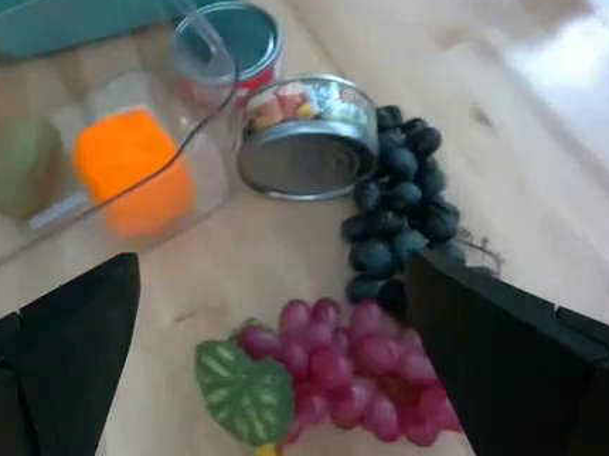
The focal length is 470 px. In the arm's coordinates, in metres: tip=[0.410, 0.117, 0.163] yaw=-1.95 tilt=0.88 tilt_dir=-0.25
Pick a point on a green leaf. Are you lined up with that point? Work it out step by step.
Green leaf: pixel (248, 392)
Spot straight below the gripper: (302, 366)
Gap right in the picture ≈ -0.025 m
Gap up in the picture ≈ -0.012 m
Picture right, in the arm's axes = (cos(yaw), sin(yaw)) = (cos(-1.95), sin(-1.95)) = (-0.370, -0.929)
Picture up, in the arm's axes = (-sin(yaw), cos(yaw)) = (0.929, -0.370)
Move = gap right · picture right + gap up · picture up = -0.025 · (-0.370, -0.929) + (-0.012) · (0.929, -0.370) = (-0.002, 0.028) m
Target = tip + move = (0.410, 0.117) + (-0.002, 0.028) = (0.408, 0.145) m
Distance to move = √((-0.002)² + 0.028²) = 0.028 m
Lined up (within 0.02 m)? 0.028 ≥ 0.02, so no
